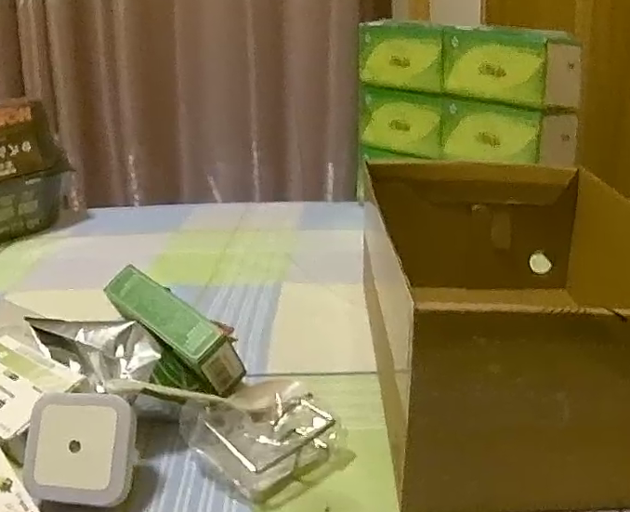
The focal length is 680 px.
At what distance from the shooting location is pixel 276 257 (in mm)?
758

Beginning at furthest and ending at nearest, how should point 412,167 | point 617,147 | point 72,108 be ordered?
point 72,108 → point 617,147 → point 412,167

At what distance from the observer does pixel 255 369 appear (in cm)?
53.3

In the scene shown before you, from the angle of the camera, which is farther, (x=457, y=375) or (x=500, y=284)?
(x=500, y=284)

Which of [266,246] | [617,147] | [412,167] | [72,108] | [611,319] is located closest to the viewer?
[611,319]

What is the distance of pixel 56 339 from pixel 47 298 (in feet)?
0.582

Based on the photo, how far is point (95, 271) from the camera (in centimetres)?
73.0

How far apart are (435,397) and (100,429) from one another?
0.613ft

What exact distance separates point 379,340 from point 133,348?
175 millimetres

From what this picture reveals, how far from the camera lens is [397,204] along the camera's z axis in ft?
2.116

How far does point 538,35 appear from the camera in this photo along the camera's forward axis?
2.291ft

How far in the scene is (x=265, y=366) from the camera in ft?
1.765

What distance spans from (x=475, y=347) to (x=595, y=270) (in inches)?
12.80

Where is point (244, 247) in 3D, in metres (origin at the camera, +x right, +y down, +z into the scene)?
(-0.079, -0.010, 0.793)

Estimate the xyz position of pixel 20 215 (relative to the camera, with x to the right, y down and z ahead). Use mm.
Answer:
(-370, -64, 836)

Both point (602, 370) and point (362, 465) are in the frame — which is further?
point (362, 465)

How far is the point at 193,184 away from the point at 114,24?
0.478 metres

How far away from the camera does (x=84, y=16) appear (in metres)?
1.630

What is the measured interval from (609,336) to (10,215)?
0.729 metres

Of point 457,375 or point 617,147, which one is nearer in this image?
point 457,375

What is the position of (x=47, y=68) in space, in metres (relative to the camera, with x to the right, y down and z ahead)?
(-0.647, -0.495, 1.618)

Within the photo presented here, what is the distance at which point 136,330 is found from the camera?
0.485 meters

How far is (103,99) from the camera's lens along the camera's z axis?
1705mm
